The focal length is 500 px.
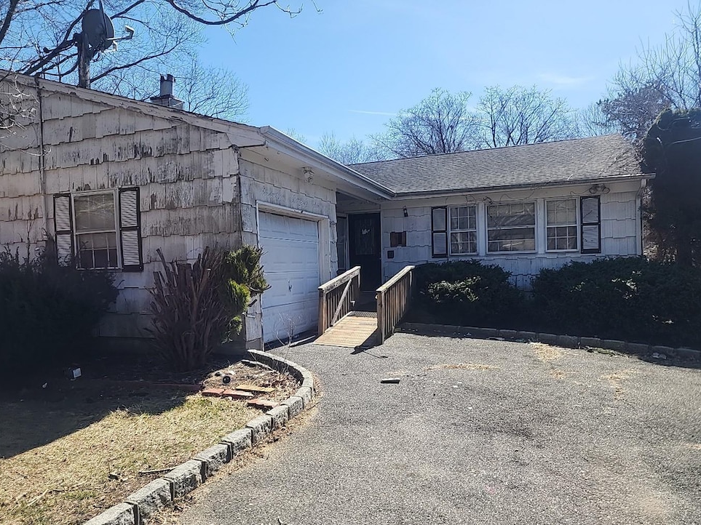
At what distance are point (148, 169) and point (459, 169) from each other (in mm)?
9307

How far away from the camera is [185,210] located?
7.53 metres

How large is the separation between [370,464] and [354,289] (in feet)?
24.4

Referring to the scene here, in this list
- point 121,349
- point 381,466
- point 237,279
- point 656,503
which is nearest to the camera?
point 656,503

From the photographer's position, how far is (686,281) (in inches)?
351

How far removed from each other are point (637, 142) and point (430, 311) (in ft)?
22.8

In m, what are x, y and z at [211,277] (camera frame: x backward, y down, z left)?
(-6.51, 0.19, 1.81)

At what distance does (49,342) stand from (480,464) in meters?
5.65

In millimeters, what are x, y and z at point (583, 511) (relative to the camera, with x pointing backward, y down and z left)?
(-3197, 1591, -1486)

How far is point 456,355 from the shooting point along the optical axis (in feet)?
26.2

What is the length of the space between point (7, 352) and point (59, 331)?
0.61 m

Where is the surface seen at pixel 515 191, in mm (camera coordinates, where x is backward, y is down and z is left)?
(-12388, -1757, -4071)

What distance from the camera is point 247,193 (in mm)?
7469

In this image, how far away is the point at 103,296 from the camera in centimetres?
757

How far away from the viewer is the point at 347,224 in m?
14.5

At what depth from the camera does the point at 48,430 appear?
480 cm

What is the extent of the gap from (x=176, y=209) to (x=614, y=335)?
8.02 meters

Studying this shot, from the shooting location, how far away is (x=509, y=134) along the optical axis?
38688mm

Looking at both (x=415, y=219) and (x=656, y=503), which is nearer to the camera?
(x=656, y=503)

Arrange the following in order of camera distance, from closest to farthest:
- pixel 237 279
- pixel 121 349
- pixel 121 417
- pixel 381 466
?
pixel 381 466
pixel 121 417
pixel 237 279
pixel 121 349

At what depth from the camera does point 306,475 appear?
3.82 meters

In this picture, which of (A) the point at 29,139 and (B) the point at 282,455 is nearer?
(B) the point at 282,455

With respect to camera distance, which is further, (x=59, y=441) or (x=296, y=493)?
(x=59, y=441)
